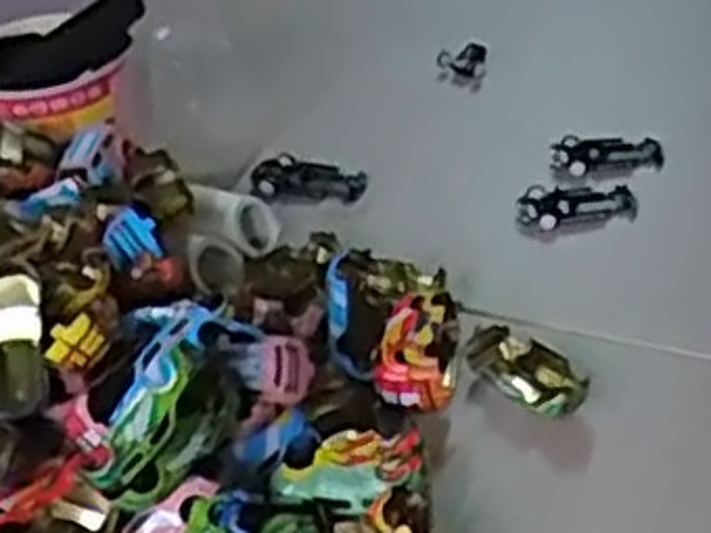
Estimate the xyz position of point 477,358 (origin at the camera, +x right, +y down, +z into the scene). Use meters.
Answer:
(0.056, 0.042, 0.586)

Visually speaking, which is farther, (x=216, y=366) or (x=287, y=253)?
(x=287, y=253)

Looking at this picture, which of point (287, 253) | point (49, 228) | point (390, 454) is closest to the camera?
point (390, 454)

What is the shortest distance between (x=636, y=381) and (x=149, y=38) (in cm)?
32.7

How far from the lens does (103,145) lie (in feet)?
2.158

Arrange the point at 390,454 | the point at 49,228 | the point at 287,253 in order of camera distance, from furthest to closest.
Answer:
the point at 287,253
the point at 49,228
the point at 390,454

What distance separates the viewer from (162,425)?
0.474 meters

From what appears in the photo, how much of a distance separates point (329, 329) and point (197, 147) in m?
0.205

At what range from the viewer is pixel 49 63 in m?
0.722

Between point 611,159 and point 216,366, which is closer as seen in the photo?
point 216,366

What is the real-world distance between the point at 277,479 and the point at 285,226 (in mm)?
185

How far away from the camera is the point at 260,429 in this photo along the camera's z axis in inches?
20.70

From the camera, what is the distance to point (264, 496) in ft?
1.607

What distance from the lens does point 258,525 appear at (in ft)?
1.594

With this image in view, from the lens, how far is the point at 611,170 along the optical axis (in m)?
0.662

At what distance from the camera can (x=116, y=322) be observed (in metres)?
0.535

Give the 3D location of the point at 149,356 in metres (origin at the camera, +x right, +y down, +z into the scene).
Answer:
(-0.076, 0.034, 0.494)

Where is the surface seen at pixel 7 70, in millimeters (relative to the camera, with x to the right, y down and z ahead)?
(-191, -108, 752)

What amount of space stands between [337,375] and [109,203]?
0.426 feet

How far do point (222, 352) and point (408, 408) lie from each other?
85 mm

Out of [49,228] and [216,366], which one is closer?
[216,366]

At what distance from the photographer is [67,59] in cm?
71.4

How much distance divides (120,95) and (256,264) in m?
0.137
